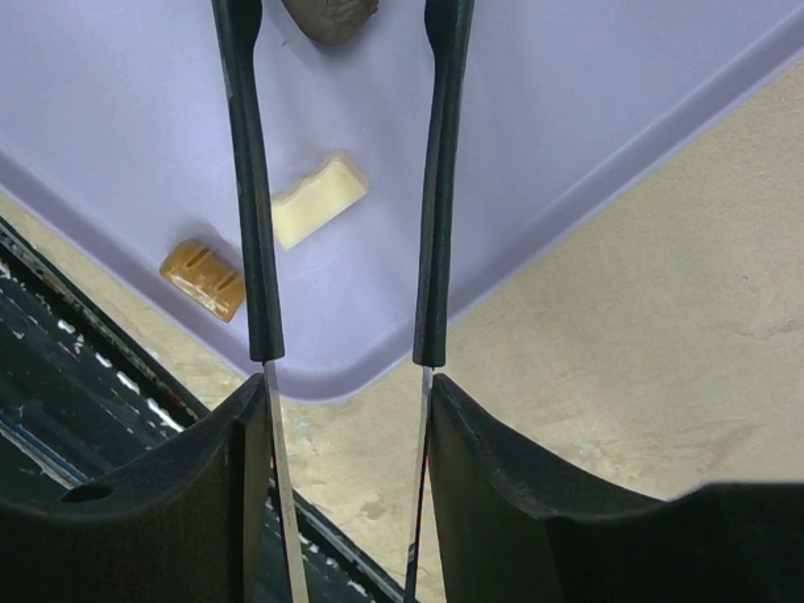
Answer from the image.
> Tell me the sideways distance I'd have to cover to line up with the lilac tray at pixel x=63, y=88.
A) left: 3.8 inches
B) right: 3.8 inches
A
> What's the forward offset of the lilac tray at pixel x=63, y=88 from the fingertips along the tool axis?
A) 7.6 inches
B) 14.9 inches
C) 3.9 inches
D) 29.1 inches
C
